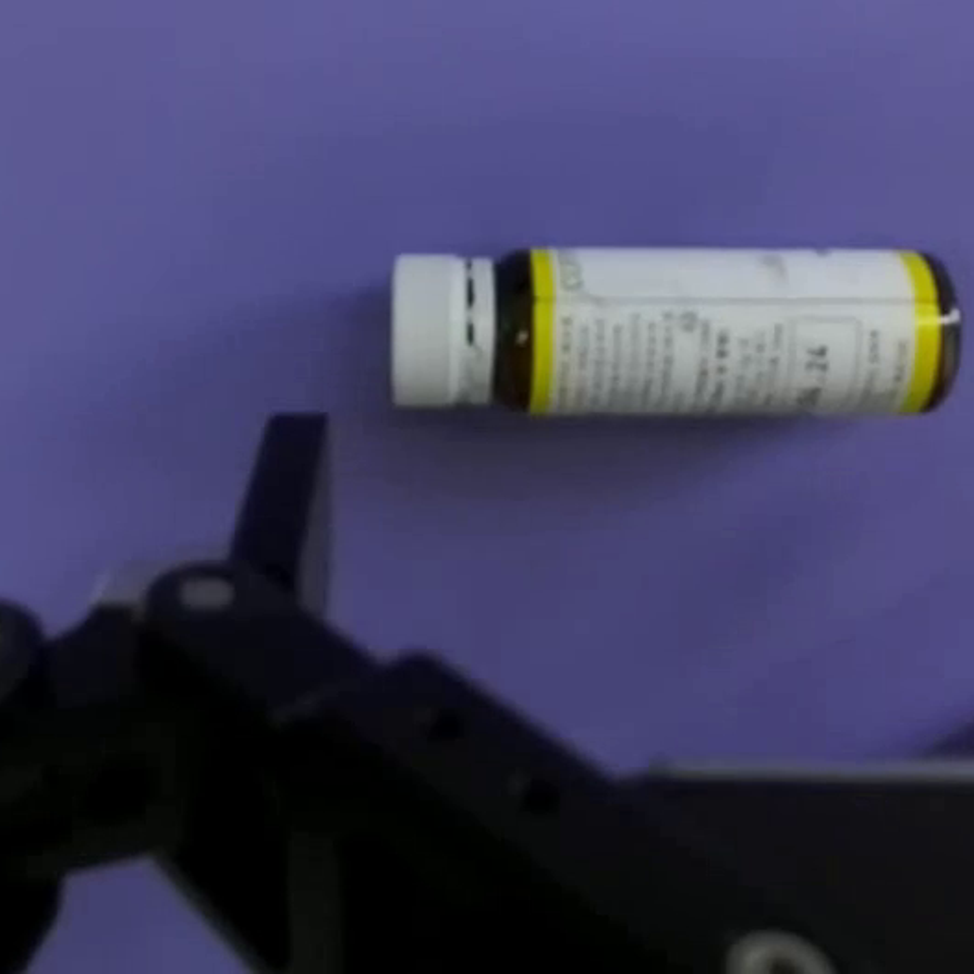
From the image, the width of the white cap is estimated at 1.4cm.
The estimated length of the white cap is 2.1cm.
